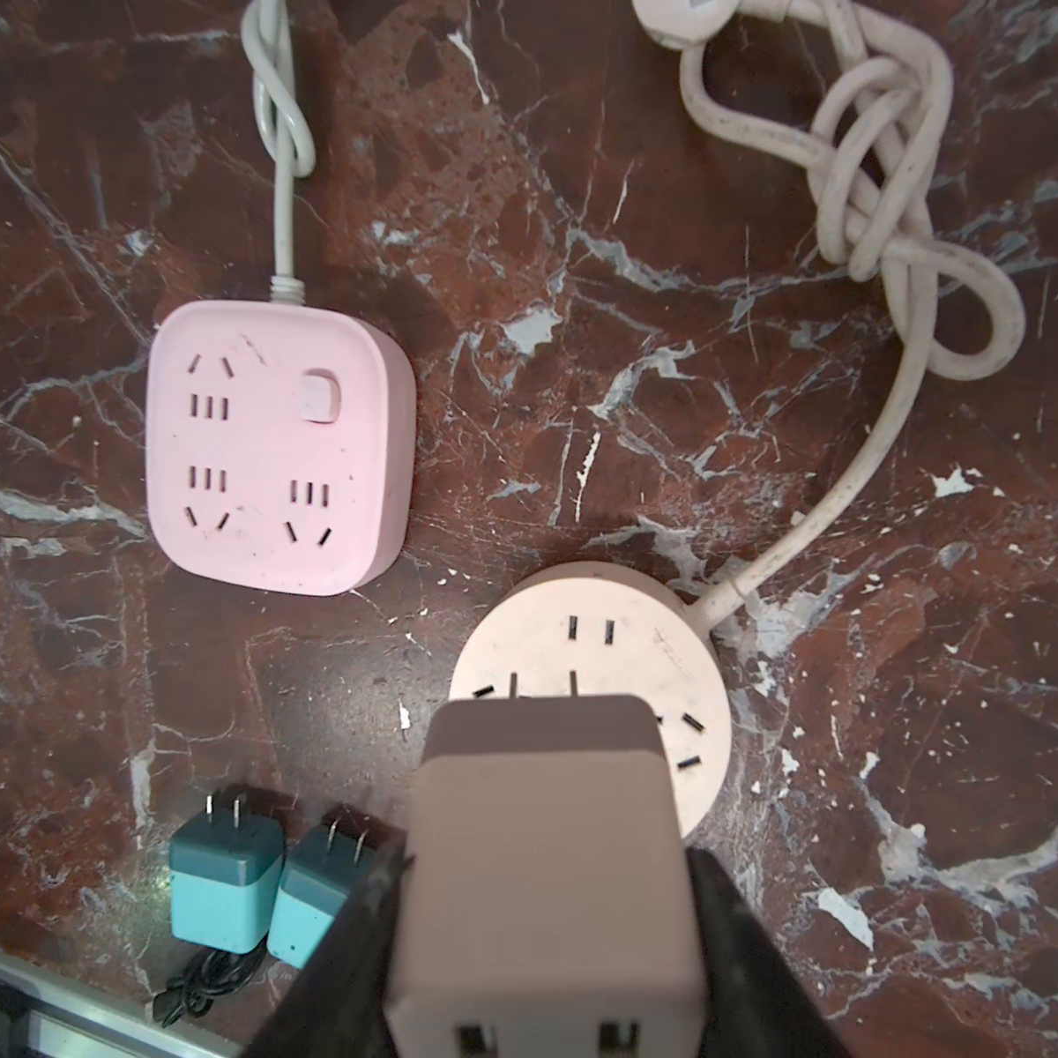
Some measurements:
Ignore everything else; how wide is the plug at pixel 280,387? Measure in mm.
103 mm
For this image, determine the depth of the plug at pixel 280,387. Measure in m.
0.215 m
